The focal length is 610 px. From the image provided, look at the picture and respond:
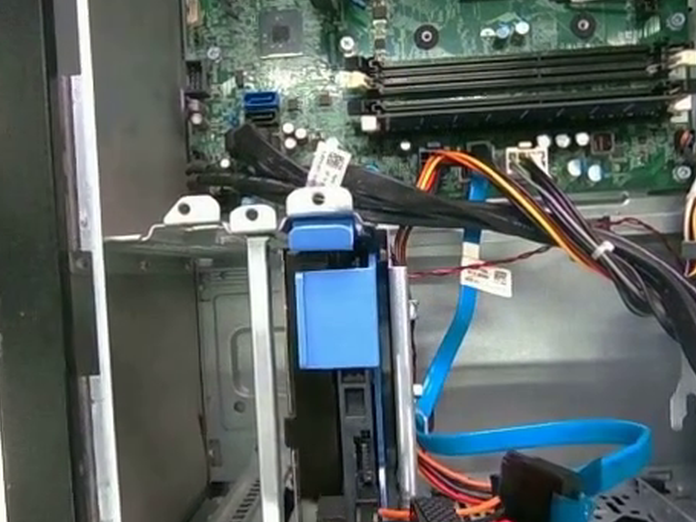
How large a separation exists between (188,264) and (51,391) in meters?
0.160

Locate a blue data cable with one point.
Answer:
[530, 443]

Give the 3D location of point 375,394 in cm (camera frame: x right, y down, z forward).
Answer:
(0.8, 3.7, 16.6)

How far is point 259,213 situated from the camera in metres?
0.162

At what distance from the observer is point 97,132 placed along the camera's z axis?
161 mm

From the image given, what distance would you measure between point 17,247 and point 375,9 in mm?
216

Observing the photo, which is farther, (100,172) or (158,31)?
(158,31)

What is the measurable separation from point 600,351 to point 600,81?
133 mm

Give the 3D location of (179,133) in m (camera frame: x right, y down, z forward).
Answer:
(-0.078, -0.059, 0.285)

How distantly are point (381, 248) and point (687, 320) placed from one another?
0.118 m

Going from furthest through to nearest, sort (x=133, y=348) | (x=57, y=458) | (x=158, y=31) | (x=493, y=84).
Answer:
(x=493, y=84) → (x=158, y=31) → (x=133, y=348) → (x=57, y=458)

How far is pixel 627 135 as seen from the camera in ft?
0.971

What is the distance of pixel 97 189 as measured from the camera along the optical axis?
0.509 ft

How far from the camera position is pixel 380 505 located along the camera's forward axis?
0.162 metres

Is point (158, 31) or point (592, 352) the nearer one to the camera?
point (158, 31)

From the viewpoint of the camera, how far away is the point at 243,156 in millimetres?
259

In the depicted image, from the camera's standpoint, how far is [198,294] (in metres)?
0.317

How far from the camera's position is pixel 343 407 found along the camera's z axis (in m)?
0.165

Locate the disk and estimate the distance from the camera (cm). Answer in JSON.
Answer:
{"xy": [338, 316], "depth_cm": 16.0}
